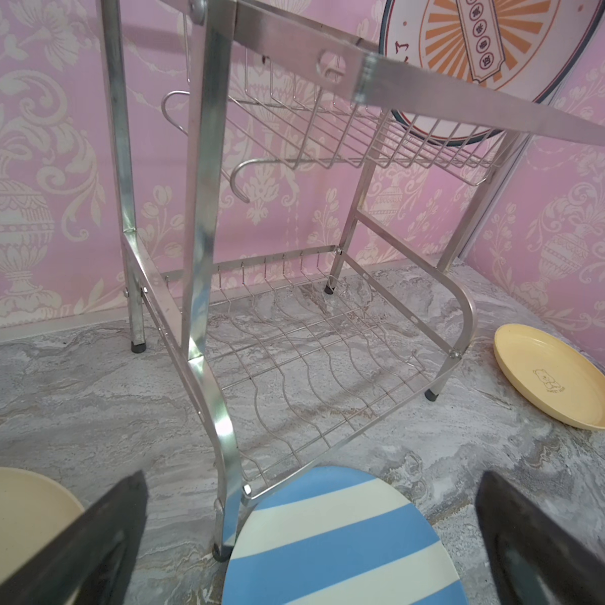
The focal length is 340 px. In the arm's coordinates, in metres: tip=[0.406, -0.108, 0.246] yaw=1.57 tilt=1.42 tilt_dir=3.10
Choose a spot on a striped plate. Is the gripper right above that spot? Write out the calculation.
Striped plate: pixel (337, 540)
Where the gripper would land: below the picture
Gap right in the picture ≈ 0.086 m
Gap up in the picture ≈ 0.080 m
Picture right, in the arm's axes = (cos(yaw), sin(yaw)) = (cos(1.57), sin(1.57)) = (0.001, 1.000)
Picture up, in the arm's axes = (-sin(yaw), cos(yaw)) = (-1.000, 0.001)
Move = gap right × picture right + gap up × picture up = 0.086 × (0.001, 1.000) + 0.080 × (-1.000, 0.001) = (-0.080, 0.086) m
New position = tip + move = (0.406, -0.108) + (-0.080, 0.086) = (0.326, -0.022) m
Length of the move = √((-0.080)² + 0.086²) = 0.117 m
Lined up (within 0.02 m)? 0.117 ≥ 0.02, so no
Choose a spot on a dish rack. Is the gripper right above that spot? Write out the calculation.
Dish rack: pixel (303, 351)
Where the gripper would land: below the picture
Gap right in the picture ≈ 0.053 m
Gap up in the picture ≈ 0.296 m
Picture right, in the arm's axes = (cos(yaw), sin(yaw)) = (cos(1.57), sin(1.57)) = (0.001, 1.000)
Picture up, in the arm's axes = (-sin(yaw), cos(yaw)) = (-1.000, 0.001)
Move = gap right × picture right + gap up × picture up = 0.053 × (0.001, 1.000) + 0.296 × (-1.000, 0.001) = (-0.296, 0.053) m
New position = tip + move = (0.406, -0.108) + (-0.296, 0.053) = (0.110, -0.055) m
Length of the move = √((-0.296)² + 0.053²) = 0.301 m
Lined up (within 0.02 m)? 0.301 ≥ 0.02, so no
